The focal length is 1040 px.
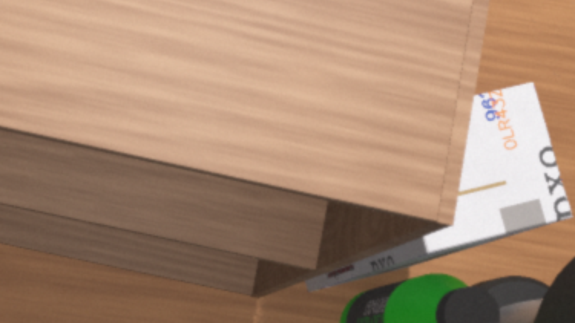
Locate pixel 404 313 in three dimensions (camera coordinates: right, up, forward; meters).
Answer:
(0.065, -0.085, 0.589)

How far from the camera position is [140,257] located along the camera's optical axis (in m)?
0.673

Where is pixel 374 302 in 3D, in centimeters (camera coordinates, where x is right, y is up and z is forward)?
(5.3, -8.5, 63.8)

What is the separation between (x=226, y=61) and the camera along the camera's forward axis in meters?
0.364

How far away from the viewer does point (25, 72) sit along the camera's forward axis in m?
0.348

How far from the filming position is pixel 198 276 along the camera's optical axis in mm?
679

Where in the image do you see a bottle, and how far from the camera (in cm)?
(417,322), 57.9 cm

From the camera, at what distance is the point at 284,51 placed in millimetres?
370

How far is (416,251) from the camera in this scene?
500 mm

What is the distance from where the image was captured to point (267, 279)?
64.4cm

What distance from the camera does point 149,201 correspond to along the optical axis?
515mm
